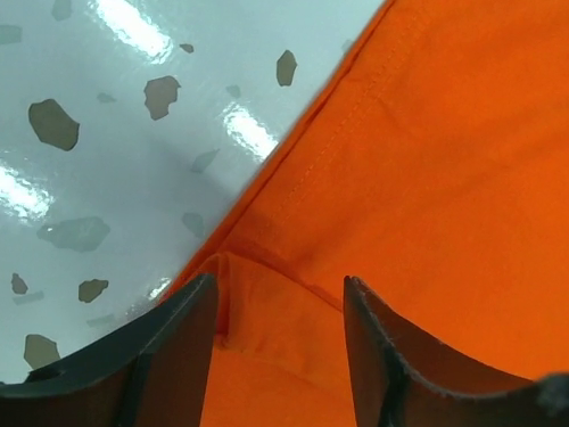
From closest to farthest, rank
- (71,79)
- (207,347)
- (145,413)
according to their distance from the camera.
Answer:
(145,413), (207,347), (71,79)

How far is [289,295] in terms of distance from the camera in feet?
0.634

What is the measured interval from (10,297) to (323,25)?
0.531ft

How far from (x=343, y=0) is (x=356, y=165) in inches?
2.68

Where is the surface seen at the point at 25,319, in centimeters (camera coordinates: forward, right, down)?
(17.5, -10.0, 4.1)

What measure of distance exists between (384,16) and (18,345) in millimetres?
198

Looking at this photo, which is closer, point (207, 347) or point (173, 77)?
point (207, 347)

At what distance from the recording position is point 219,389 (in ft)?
0.666

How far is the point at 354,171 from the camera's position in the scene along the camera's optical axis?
0.641 ft

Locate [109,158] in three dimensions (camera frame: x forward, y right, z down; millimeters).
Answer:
(170, -66, -21)

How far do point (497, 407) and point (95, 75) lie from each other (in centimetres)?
16.4

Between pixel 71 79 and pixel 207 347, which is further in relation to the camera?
pixel 71 79

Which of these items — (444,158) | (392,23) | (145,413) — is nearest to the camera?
(145,413)

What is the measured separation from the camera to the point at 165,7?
162mm

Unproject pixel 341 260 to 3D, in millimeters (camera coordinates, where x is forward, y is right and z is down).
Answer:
(204, 27, 22)

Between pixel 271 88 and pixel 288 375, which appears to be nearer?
pixel 271 88

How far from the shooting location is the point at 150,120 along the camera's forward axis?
170mm

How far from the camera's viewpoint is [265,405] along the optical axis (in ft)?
0.693

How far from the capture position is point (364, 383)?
102 mm

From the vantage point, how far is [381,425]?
3.21 inches

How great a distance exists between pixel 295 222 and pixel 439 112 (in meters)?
0.084

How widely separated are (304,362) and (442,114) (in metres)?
0.129

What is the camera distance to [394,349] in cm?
8.4
